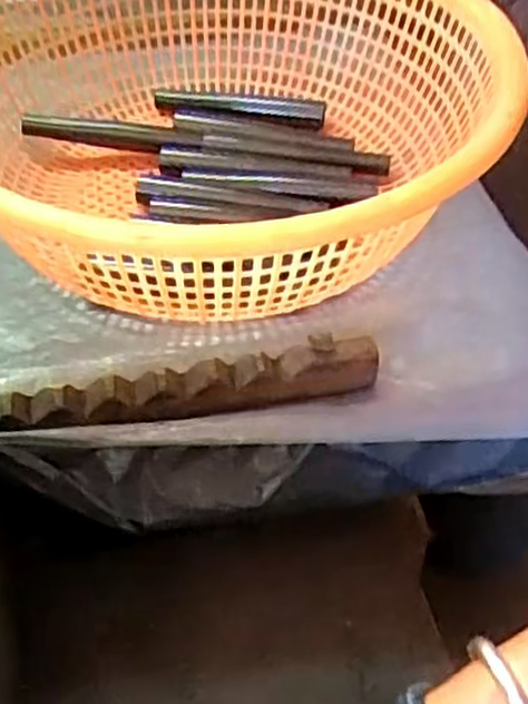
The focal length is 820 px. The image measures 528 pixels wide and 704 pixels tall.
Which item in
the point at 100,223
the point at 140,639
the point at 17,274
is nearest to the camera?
the point at 100,223

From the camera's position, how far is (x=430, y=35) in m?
0.627

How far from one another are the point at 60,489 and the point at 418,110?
39.5cm

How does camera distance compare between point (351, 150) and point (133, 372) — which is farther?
point (351, 150)

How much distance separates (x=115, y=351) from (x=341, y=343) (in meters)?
0.145

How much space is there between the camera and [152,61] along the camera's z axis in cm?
71.5

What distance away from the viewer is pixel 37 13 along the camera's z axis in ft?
2.085

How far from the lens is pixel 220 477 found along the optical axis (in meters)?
0.489

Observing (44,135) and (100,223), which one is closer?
(100,223)

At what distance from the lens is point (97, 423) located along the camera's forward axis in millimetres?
472

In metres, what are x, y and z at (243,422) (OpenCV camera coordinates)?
(-0.012, 0.041, 0.472)

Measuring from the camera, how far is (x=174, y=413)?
0.483 meters

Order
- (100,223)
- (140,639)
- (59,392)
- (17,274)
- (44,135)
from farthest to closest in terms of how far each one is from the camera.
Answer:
(44,135) > (17,274) > (140,639) > (59,392) > (100,223)

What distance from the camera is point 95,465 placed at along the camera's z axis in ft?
1.543

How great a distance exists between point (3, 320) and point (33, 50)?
245 mm

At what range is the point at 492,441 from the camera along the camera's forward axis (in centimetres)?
49.2

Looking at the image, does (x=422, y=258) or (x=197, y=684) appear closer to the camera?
(x=197, y=684)

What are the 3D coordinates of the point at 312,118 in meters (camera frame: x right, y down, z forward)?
(0.040, -0.196, 0.695)

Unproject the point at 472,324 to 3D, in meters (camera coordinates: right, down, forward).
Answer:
(0.138, -0.018, 0.547)

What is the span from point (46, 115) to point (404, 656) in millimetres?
476

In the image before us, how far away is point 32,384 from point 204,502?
0.130m

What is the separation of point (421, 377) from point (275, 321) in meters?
0.099

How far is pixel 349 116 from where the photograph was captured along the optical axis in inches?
27.26
